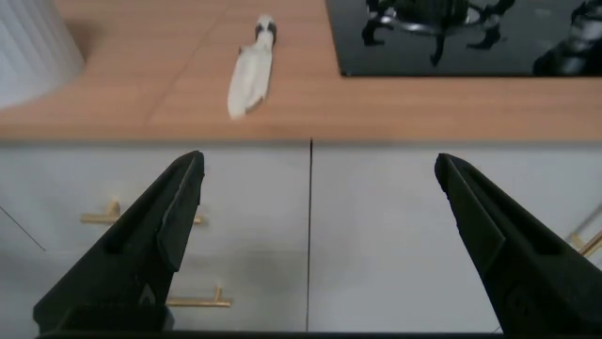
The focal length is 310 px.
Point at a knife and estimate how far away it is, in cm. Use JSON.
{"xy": [252, 77], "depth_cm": 31.5}
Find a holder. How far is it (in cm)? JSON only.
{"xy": [27, 47], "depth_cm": 31.2}
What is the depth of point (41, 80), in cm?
32.6
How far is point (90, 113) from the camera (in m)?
0.291
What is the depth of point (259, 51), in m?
0.356
